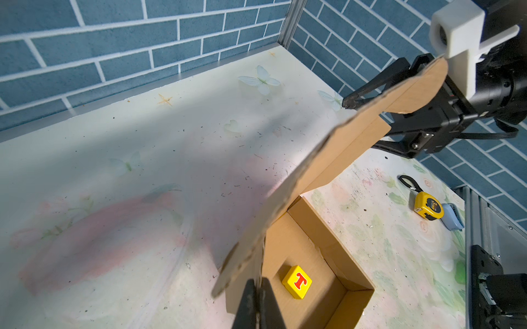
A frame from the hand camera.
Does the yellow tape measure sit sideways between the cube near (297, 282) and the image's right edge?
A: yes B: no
A
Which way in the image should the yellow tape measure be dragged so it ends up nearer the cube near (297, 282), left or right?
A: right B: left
B
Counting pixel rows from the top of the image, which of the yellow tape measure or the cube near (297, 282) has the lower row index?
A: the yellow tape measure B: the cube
A
